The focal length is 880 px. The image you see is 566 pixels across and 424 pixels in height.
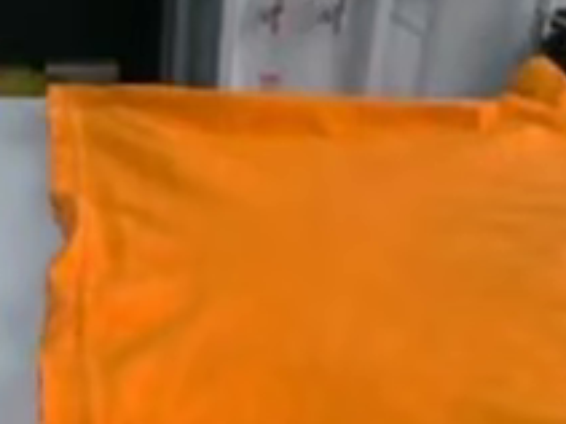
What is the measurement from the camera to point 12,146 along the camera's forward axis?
51.7 cm

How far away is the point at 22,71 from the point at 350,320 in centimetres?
155.9

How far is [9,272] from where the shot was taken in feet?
1.19

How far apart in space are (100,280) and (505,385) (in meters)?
0.16

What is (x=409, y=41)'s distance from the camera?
78.12 inches

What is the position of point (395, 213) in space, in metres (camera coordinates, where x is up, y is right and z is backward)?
(-0.002, 0.052, -0.457)

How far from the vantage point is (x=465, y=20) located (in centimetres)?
203.8

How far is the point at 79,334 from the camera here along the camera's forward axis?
0.30 metres

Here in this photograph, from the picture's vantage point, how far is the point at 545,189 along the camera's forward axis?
505mm

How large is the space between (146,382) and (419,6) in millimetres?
1735

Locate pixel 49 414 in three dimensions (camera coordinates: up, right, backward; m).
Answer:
(-0.060, -0.070, -0.254)

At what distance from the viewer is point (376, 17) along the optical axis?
161.7 centimetres

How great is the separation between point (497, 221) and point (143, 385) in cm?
23.3

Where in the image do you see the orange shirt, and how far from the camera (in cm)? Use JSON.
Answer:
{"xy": [438, 331], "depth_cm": 34.8}

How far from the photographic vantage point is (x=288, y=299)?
0.36 m
